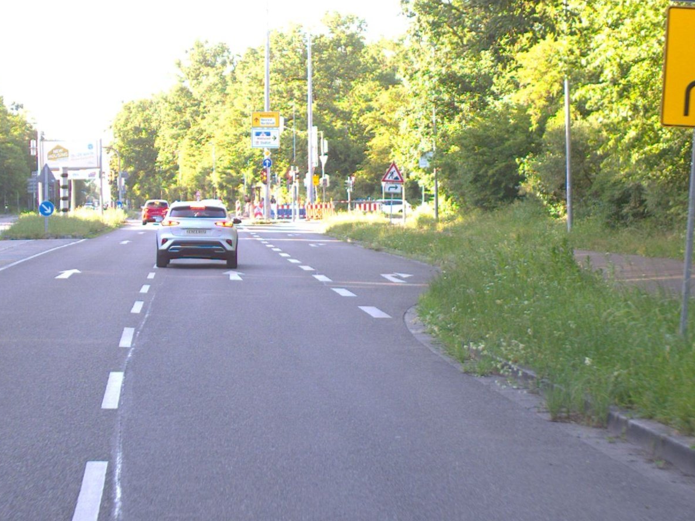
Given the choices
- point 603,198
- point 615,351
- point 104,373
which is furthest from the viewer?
point 603,198

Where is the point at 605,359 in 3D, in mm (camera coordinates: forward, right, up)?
(14568, 1862, -709)

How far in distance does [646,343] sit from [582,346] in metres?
1.91

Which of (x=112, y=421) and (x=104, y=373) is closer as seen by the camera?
(x=112, y=421)

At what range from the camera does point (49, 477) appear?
10.8 metres

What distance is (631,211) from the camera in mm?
54404

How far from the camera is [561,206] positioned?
71.6 meters

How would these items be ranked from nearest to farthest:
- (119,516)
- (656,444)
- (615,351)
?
(119,516) < (656,444) < (615,351)

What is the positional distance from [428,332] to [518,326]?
14.6 ft

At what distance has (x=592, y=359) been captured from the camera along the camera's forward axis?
50.6 feet

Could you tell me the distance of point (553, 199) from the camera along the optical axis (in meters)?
69.9

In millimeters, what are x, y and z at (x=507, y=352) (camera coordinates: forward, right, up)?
(18195, 1445, -821)

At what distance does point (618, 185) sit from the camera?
183 ft

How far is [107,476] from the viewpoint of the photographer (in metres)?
10.8

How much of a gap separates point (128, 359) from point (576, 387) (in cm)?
568

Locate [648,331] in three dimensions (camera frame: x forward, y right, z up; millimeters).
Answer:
(14176, 2112, -494)

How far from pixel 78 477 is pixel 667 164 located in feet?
122

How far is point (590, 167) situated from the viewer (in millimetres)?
61707

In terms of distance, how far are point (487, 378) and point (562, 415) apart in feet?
9.41

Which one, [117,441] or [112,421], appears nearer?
[117,441]

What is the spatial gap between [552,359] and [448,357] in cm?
346

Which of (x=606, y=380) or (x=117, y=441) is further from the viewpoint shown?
(x=606, y=380)

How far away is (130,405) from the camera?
47.6 ft
